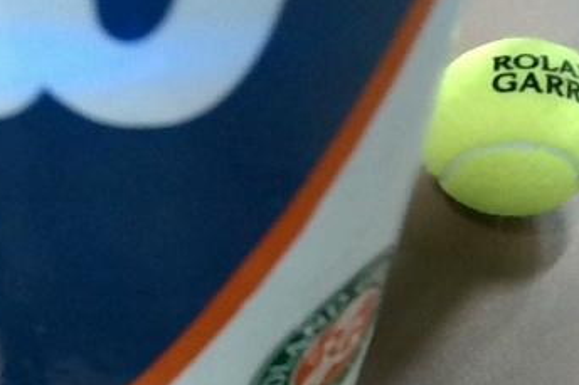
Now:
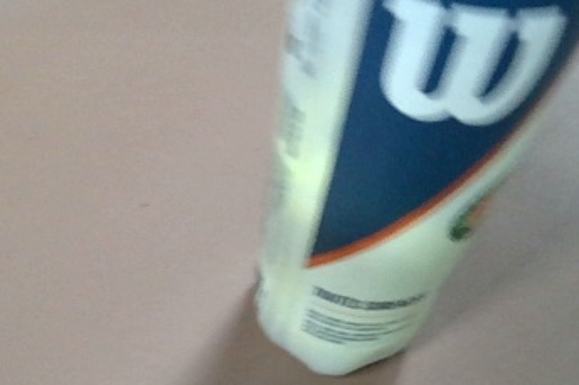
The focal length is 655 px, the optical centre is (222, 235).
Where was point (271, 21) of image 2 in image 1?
hidden
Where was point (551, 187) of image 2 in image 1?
[516, 280]
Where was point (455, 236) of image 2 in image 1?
out of view
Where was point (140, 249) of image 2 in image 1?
out of view
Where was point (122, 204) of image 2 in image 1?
out of view
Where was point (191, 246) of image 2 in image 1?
out of view
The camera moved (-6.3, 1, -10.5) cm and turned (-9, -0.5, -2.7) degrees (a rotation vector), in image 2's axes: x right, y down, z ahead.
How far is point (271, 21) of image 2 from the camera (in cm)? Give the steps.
Same point in image 1: hidden, so can't triangulate
Estimated depth: about 42.2 cm
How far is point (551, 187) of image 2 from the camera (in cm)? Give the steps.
Same point in image 1: (516, 280)
Lens distortion: small
With the camera's turn undone = (516, 280) rotated by (9, 0.5, 2.7) degrees = (523, 191)
Disparity in x = 523 - 551 = -28 px
Pixels from centre = 523 - 222 = 301 px
Depth = (focal length * move right - pixels from centre * move ahead) / disparity = (655 * (-6.3) - 301 * (-10.5)) / (-28) = (-4126.5 - (-3160.5)) / (-28) = -966 / (-28) = 34.5 cm
